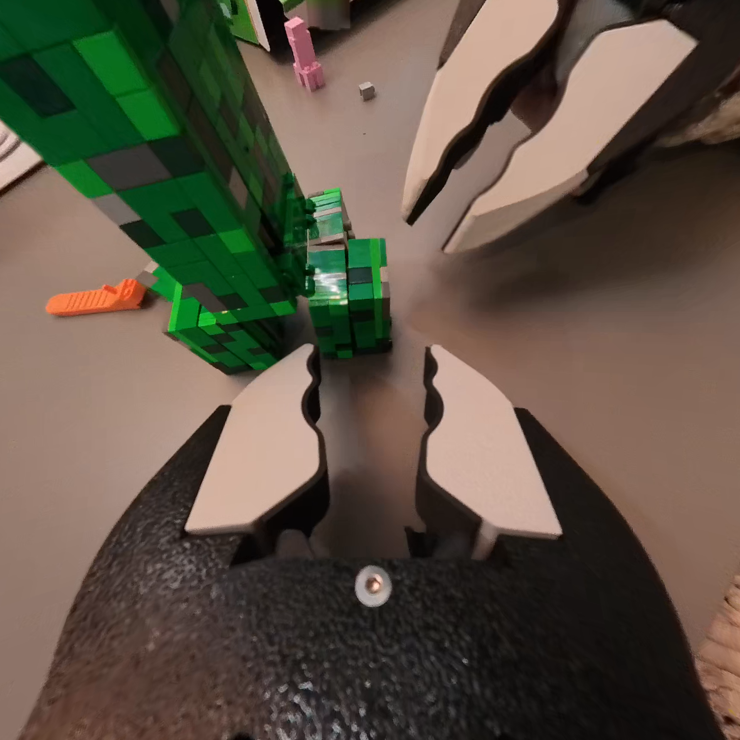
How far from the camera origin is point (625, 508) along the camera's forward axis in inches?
4.88

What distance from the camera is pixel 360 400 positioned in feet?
0.518

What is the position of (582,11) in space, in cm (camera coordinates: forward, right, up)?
(11.5, 7.9, 13.3)

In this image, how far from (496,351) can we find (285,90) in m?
0.311

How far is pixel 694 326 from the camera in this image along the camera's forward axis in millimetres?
148

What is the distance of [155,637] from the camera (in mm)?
44

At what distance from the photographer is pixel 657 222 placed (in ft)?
0.568

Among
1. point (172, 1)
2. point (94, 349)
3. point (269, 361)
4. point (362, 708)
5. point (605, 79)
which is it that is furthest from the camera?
point (94, 349)

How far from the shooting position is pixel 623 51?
102 millimetres

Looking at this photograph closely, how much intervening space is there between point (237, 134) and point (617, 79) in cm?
12.5

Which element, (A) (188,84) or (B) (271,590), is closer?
(B) (271,590)

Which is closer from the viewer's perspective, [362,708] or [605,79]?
[362,708]

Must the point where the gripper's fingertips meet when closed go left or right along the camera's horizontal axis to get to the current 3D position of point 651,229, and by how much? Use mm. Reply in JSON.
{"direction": "right", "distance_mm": 156}

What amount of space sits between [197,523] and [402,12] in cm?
46.4

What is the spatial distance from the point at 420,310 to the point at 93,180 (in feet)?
0.452

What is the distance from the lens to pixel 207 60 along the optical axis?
0.079 metres

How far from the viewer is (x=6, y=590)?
14.5cm

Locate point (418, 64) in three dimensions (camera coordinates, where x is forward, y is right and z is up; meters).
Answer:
(0.269, 0.042, 0.264)

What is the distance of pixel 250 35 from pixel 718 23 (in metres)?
0.396

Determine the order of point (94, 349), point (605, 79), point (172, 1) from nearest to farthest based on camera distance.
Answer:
point (172, 1) < point (605, 79) < point (94, 349)

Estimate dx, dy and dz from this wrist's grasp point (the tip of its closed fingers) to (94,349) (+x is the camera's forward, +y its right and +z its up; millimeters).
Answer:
(52, -174, 4)

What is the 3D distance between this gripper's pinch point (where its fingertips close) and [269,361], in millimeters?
56

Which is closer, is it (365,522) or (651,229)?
(365,522)

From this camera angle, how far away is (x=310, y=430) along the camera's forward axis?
0.275 feet

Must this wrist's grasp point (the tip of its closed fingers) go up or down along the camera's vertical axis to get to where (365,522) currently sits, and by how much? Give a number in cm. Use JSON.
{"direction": "down", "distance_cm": 7.5}

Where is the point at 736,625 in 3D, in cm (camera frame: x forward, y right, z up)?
(10.5, 12.4, -8.7)

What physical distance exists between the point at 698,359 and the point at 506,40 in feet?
0.510
